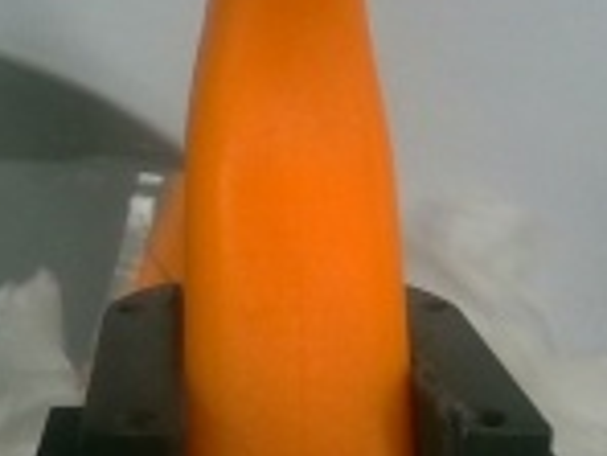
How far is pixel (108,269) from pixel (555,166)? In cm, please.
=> Roughly 9.6 cm.
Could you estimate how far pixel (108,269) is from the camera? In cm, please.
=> I'd say 18.4 cm.
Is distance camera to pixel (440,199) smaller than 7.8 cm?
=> no
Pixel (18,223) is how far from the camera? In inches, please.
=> The depth is 7.4 in.
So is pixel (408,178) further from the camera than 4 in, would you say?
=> yes
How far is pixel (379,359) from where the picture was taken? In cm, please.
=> 8.9 cm.
